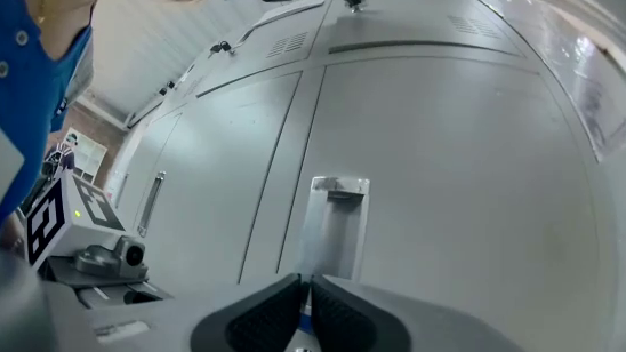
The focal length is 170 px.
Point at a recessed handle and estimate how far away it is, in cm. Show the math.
Pixel: (339, 220)
Edges: (304, 222), (365, 230)
Size in pixels = sqrt((365 - 304)^2 + (230 - 222)^2) = 62 px
Physical size: about 4.0 cm
Depth = focal length * physical size / size in pixels = 170 * 4.0 / 62 = 11.0 cm
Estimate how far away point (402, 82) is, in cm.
13.3
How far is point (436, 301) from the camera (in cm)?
7.4
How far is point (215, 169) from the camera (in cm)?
18.1
